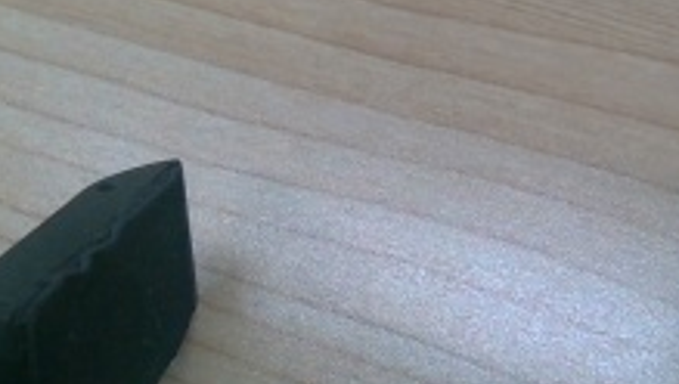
Any idea how far point (x=237, y=264) is from point (x=277, y=7)? (in millimeters) Roughly is fine. -> roughly 49 mm
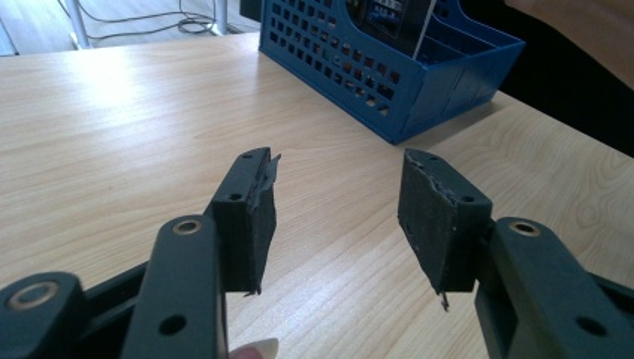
Any idea how far point (x=44, y=47) is from point (x=592, y=219)? (in millimeters) Roughly is fine. -> roughly 2069 mm
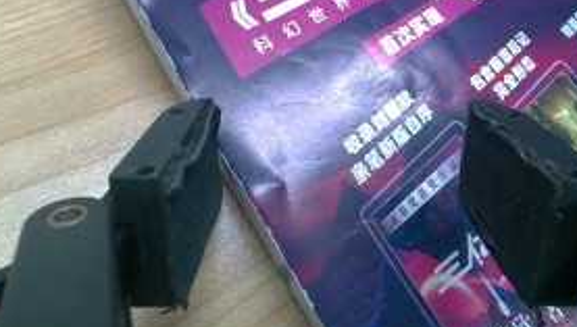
Any idea how far point (x=528, y=17) is from point (x=242, y=105)? (in millimeters) Roughly is fine. -> roughly 102 mm
